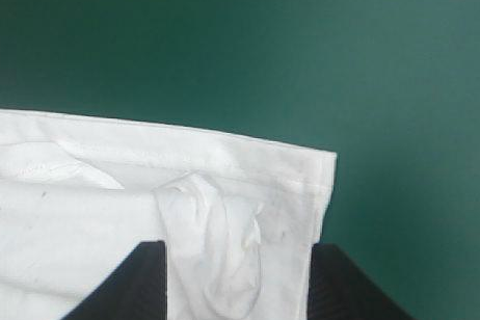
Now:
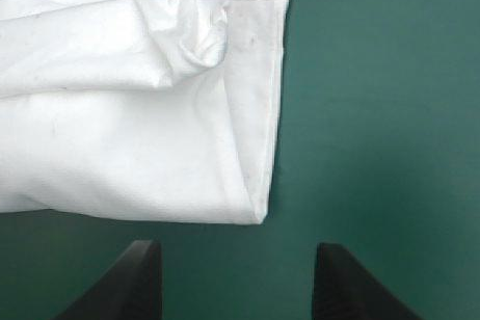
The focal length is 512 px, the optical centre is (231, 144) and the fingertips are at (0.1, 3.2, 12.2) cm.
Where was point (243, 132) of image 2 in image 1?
out of view
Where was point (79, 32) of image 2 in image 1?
[90, 231]
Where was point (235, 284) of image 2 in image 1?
out of view
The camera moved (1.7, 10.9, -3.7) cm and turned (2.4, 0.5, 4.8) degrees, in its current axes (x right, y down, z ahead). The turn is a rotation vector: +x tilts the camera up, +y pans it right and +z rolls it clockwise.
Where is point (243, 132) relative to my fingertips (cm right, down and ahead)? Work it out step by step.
In image 1: out of view, so can't triangulate
Depth ~ 26.6 cm
Right of the camera = (x - centre x) * depth / focal length = (243 - 231) * 26.6 / 512 = 0.6 cm
Down from the camera = (y - centre y) * depth / focal length = (132 - 144) * 26.6 / 512 = -0.6 cm
Offset = (right, down, depth) - fingertips = (0.6, -0.6, 26.6) - (0.1, 3.2, 12.2) = (0.5, -3.8, 14.4) cm
Is that point where the fingertips would close? no
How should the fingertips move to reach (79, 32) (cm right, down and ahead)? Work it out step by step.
In image 1: (90, 231)
Lens distortion: small
With the camera's turn undone = (90, 231) rotated by (-2.4, -0.5, -4.8) degrees = (93, 265)
Parallax in y = 265 - 32 = 233 px
Pixels from centre = 265 - 144 = 121 px
Depth = (focal length * move down - pixels from centre * move ahead) / parallax = (512 * 10.9 - 121 * (-3.7)) / 233 = (5580.8 - (-447.7)) / 233 = 6028.5 / 233 = 25.9 cm
Right of the camera = (x - centre x) * depth / focal length = (79 - 231) * 25.9 / 512 = -7.7 cm
Down from the camera = (y - centre y) * depth / focal length = (32 - 144) * 25.9 / 512 = -5.7 cm
Offset = (right, down, depth) - fingertips = (-7.7, -5.7, 25.9) - (0.1, 3.2, 12.2) = (-7.8, -8.9, 13.7) cm
Is that point where the fingertips would close? no
